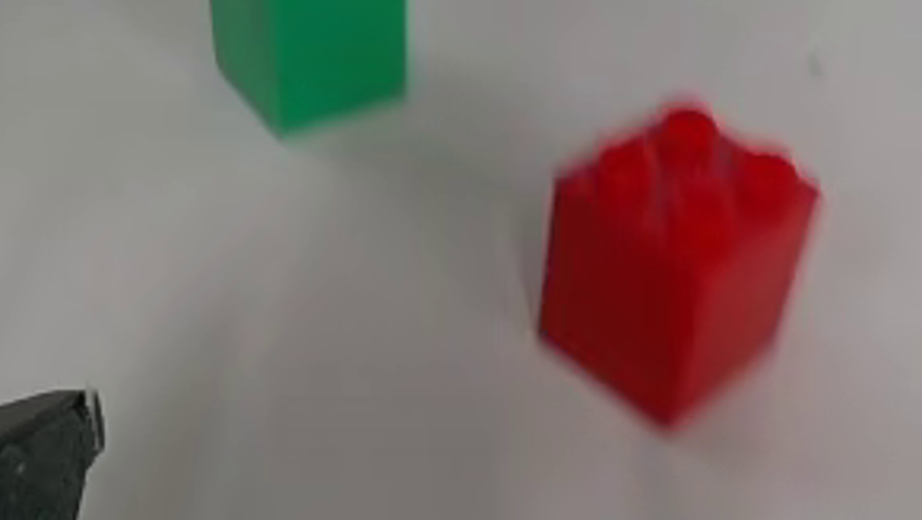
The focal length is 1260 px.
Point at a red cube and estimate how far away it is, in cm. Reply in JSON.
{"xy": [676, 233], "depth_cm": 19.2}
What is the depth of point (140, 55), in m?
0.29
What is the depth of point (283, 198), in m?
0.25
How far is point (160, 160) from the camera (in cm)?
26.0
